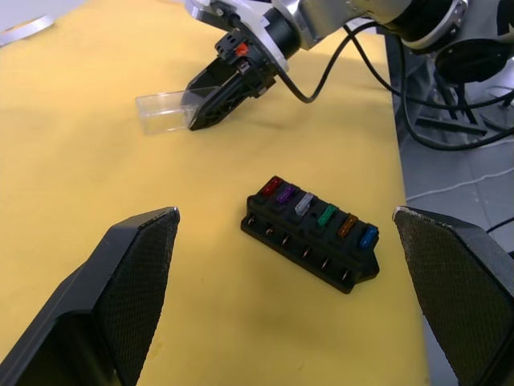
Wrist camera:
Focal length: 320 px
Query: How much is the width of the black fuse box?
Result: Approx. 4.9 cm.
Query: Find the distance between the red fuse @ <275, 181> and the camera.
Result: Approx. 24.9 cm.
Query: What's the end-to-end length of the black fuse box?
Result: Approx. 10.4 cm.
